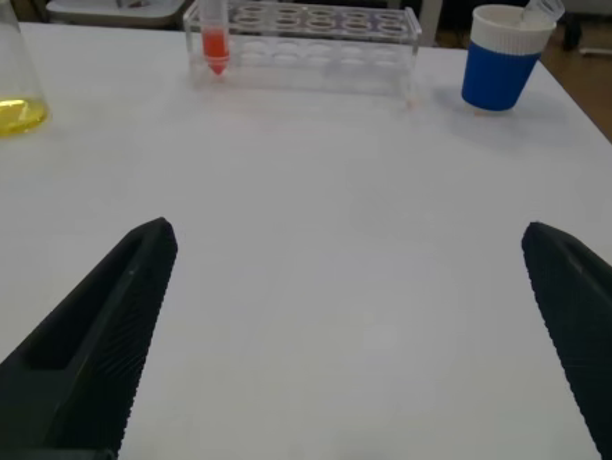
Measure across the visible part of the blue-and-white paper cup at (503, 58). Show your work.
Real span ≈ 6.5 cm
Edges: (467, 53), (534, 63)
Span in the image = √((534 - 467)² + (63 - 53)²) = 68 px
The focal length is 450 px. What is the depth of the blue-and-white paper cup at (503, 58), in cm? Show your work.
Depth = focal length · real span / span in the image = 450 · 6.5 / 68 = 43.0 cm
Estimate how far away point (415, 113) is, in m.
0.48
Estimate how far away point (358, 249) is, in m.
0.32
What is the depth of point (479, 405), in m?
0.24
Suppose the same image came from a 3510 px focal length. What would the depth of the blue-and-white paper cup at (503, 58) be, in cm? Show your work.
Depth = focal length · real span / span in the image = 3510 · 6.5 / 68 = 335.5 cm
